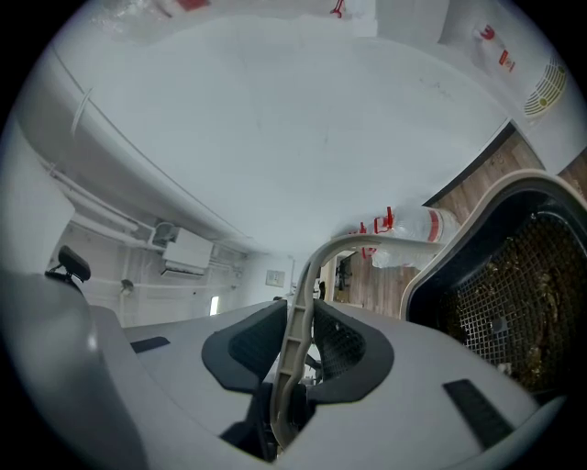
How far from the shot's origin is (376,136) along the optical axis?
38.0cm

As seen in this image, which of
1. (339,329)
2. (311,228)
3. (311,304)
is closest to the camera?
(339,329)

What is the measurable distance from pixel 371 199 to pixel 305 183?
0.401 m

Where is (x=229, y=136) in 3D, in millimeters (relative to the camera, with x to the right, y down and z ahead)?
(-257, -370, 442)

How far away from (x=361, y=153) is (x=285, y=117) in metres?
0.312

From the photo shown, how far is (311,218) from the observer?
41.49 inches

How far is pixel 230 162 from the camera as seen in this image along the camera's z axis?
1.915ft

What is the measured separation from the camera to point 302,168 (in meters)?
0.596

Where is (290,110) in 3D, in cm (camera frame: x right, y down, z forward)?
(-1.9, -37.3, 34.5)

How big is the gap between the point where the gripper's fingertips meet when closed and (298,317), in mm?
18

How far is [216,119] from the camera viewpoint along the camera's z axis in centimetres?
36.6

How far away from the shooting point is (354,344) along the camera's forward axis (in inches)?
2.37

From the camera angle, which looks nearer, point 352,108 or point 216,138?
point 352,108

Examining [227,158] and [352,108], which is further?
[227,158]

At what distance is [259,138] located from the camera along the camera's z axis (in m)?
0.455

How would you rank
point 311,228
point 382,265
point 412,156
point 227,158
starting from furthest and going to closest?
point 311,228, point 382,265, point 227,158, point 412,156

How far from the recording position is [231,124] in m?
0.391

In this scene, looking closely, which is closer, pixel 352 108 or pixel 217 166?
pixel 352 108

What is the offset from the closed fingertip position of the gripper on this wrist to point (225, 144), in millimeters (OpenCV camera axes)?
(-287, -414, 373)

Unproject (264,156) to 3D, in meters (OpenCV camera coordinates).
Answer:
(-0.137, -0.325, 0.545)

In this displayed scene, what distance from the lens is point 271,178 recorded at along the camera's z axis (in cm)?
67.9

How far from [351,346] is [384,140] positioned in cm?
57.9

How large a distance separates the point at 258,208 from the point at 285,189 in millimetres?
331

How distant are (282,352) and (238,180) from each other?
78.2 cm

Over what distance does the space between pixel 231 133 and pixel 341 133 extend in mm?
401

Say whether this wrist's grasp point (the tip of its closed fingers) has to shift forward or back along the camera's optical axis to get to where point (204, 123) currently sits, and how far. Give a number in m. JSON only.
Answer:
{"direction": "forward", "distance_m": 0.267}

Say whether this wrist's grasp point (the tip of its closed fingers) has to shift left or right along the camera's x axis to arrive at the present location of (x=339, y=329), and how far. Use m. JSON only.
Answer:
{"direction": "right", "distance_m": 0.033}
